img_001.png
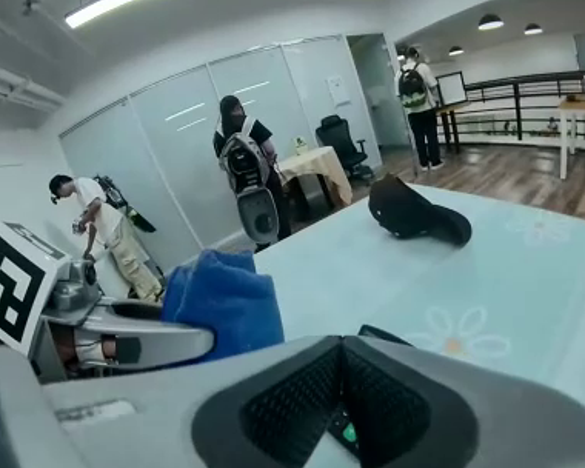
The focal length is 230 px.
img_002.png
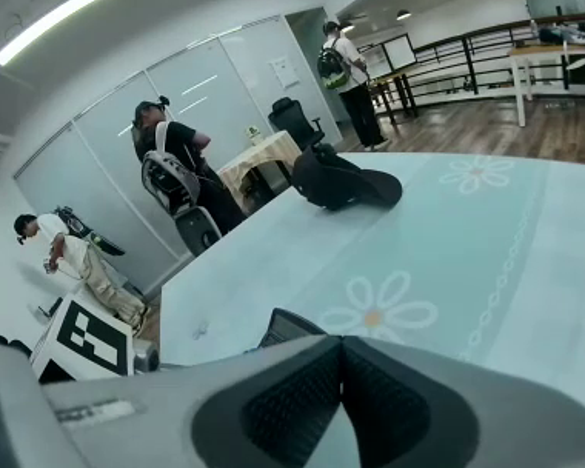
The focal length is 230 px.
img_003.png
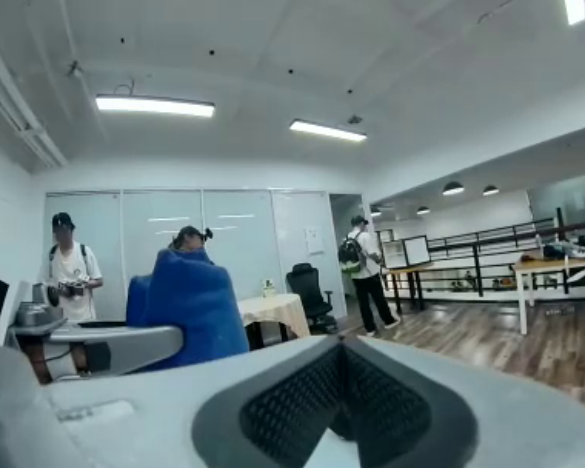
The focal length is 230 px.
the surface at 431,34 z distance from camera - 2.01 meters
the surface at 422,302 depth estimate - 3.43 meters
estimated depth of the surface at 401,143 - 3.88 meters
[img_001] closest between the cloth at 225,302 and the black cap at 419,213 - the cloth
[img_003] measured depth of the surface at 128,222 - 2.88 meters
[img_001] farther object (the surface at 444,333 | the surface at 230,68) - the surface at 230,68
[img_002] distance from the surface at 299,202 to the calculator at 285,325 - 0.43 meters
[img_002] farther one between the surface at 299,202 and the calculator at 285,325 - the surface at 299,202
